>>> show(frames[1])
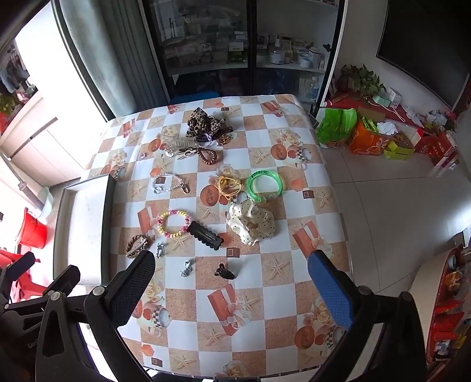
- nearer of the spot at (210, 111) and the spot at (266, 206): the spot at (266, 206)
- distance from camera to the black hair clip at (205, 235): 14.0 inches
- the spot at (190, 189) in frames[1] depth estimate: 16.2 inches
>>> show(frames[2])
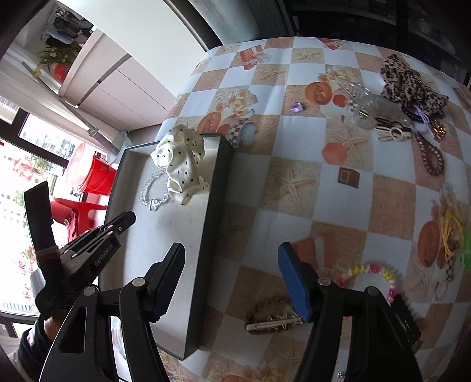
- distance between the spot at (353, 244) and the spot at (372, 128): 5.8 inches
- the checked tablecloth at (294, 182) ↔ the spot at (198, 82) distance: 11.6 inches
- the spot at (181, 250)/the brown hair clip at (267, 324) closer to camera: the spot at (181, 250)
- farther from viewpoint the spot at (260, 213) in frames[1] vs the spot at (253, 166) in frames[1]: the spot at (253, 166) in frames[1]
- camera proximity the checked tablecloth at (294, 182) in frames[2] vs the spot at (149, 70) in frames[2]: the checked tablecloth at (294, 182) in frames[2]
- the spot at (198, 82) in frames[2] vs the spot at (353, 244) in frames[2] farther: the spot at (198, 82) in frames[2]
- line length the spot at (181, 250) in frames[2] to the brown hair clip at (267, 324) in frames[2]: 5.2 inches
